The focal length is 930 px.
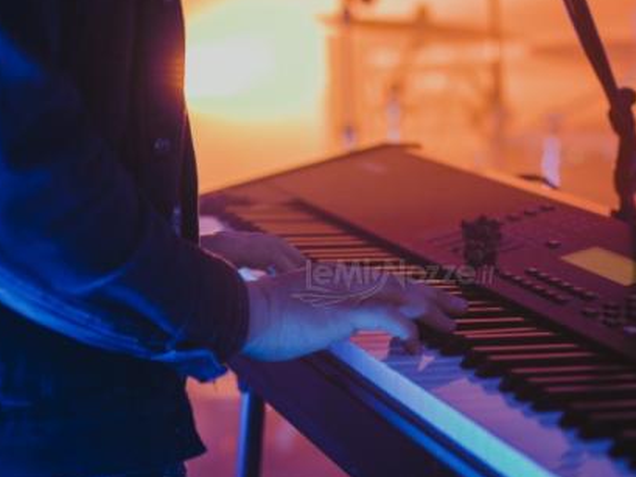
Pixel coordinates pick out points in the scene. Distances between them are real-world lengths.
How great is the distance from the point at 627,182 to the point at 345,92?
2767 millimetres

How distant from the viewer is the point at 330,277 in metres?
1.06

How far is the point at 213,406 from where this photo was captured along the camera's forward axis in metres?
4.12

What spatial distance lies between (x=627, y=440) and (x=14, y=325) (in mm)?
583

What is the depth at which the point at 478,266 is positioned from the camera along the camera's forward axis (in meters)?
1.31

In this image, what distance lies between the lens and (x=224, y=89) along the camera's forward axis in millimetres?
5714

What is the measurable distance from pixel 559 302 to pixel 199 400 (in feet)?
10.7

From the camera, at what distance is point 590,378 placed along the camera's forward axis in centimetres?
92

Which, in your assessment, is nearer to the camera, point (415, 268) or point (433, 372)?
point (433, 372)

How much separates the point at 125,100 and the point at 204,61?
4.61 metres

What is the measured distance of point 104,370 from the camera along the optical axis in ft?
3.17

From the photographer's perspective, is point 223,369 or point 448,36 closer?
point 223,369

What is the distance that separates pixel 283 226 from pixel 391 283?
0.64m

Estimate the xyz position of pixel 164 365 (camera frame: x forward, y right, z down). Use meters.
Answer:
(1.01, -0.16, 0.14)

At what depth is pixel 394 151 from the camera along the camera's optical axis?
199 centimetres

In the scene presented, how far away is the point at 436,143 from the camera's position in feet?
18.8

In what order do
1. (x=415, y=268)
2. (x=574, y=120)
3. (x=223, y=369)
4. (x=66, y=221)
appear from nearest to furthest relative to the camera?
(x=66, y=221)
(x=223, y=369)
(x=415, y=268)
(x=574, y=120)

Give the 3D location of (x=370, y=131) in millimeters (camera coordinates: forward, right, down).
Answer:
(4952, 282, -566)

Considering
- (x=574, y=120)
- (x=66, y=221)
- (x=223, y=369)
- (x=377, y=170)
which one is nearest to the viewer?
(x=66, y=221)

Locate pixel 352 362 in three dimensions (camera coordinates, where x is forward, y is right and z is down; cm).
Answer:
(114, 4, 15)

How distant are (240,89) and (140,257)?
502 cm

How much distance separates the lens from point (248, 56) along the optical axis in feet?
18.8

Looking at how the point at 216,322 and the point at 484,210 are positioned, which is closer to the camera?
the point at 216,322
